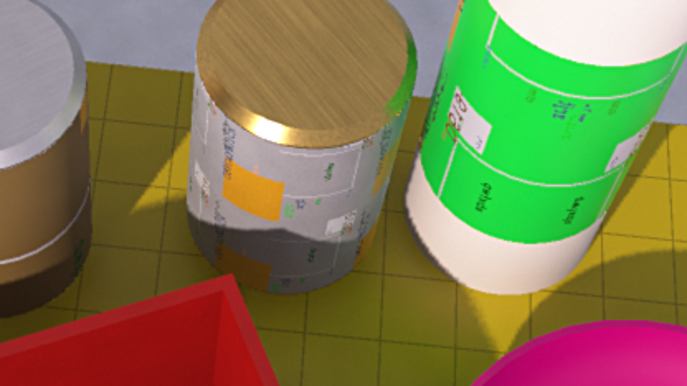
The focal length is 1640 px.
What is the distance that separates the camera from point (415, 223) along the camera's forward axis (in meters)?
0.632

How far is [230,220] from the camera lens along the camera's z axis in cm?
58.2

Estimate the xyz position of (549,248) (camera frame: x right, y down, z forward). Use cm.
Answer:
(7.5, 2.0, 60.4)

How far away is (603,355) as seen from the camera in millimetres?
594

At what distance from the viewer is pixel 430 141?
59.5 centimetres

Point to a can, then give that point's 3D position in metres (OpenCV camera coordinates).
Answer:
[296, 126], at (-0.015, -0.021, 0.528)

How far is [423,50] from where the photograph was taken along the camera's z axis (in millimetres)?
1535

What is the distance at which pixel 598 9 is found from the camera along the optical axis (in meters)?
0.483

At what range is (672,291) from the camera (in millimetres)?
642

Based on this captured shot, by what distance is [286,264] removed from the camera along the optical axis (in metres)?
0.596
